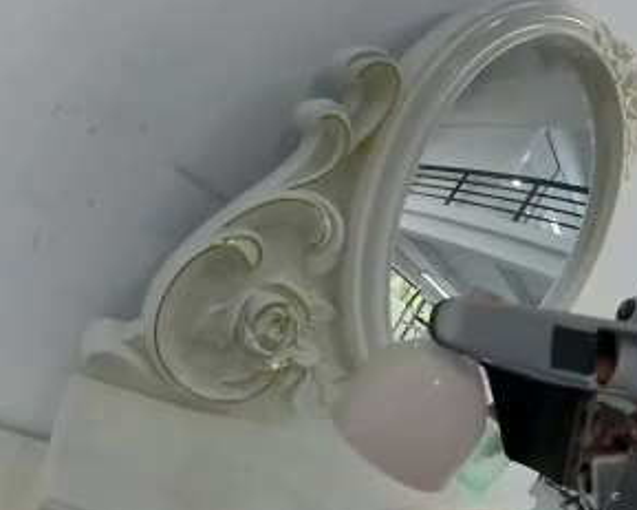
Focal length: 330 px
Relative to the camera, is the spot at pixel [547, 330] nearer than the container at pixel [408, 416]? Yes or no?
yes

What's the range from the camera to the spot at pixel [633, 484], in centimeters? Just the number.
7

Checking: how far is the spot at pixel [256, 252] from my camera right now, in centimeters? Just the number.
27

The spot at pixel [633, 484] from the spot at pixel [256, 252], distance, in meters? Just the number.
0.28

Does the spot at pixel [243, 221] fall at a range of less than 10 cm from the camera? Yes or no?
no

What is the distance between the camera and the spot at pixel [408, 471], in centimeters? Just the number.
13

